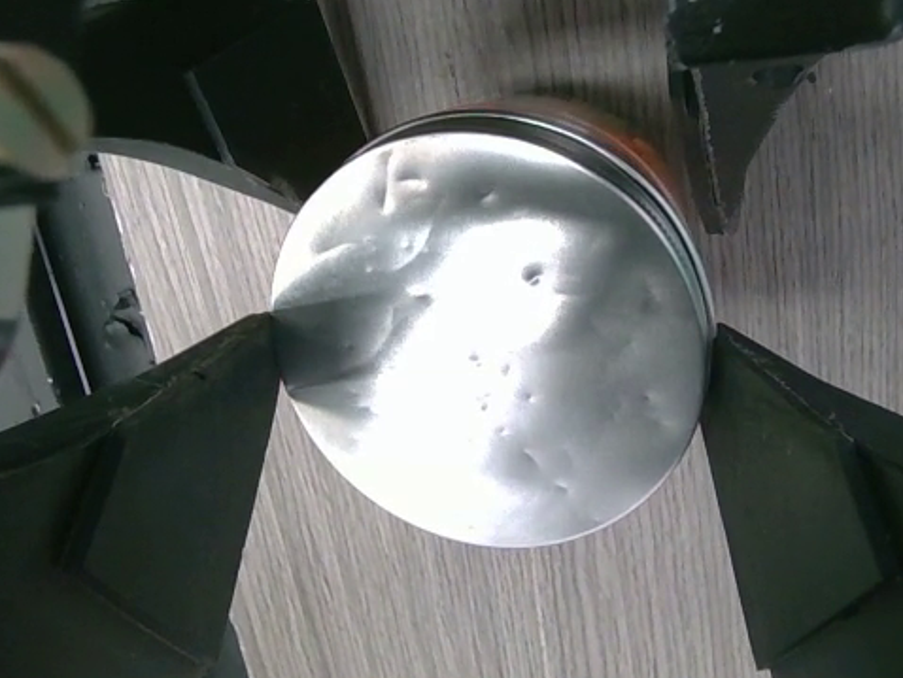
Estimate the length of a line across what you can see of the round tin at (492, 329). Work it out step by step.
Real size ≈ 8.1 cm
Edges: (287, 384), (703, 273)
Size in pixels = sqrt((703 - 287)^2 + (384 - 273)^2) = 431 px
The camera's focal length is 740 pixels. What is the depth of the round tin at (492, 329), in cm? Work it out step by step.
Depth = focal length * real size / size in pixels = 740 * 8.1 / 431 = 13.9 cm
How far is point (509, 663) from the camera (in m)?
0.251
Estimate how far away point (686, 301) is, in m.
0.121
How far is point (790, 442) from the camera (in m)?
0.100
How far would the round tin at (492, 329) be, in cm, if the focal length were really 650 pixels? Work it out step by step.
Depth = focal length * real size / size in pixels = 650 * 8.1 / 431 = 12.2 cm
